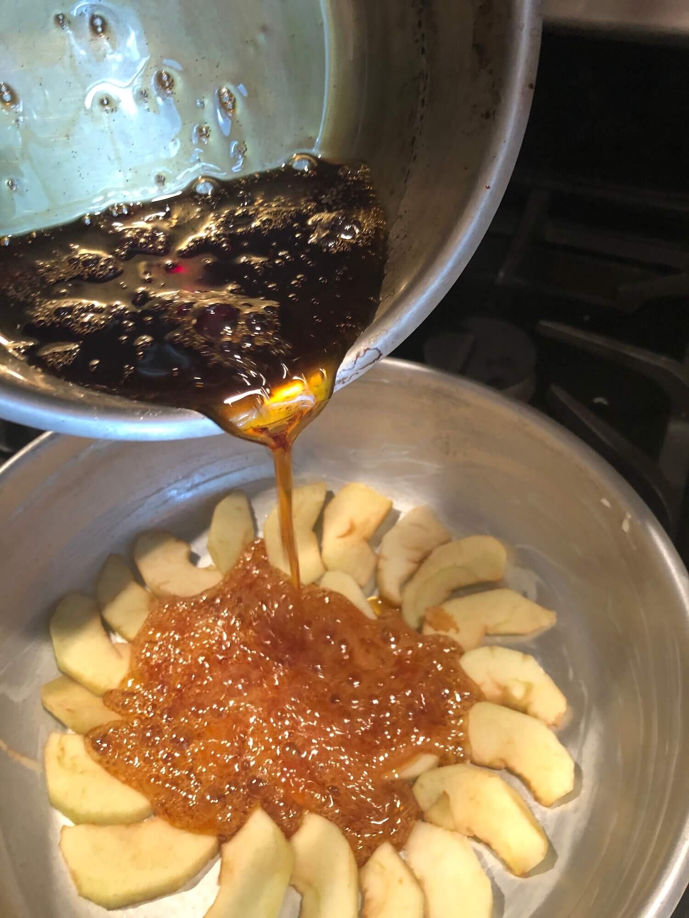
In reality, the amber caramel at x=282, y=709 is 7 in wide.
Measured in 3D, the distance from the amber caramel at x=282, y=709 to the peeled apple slice at x=133, y=859 is 4 in.
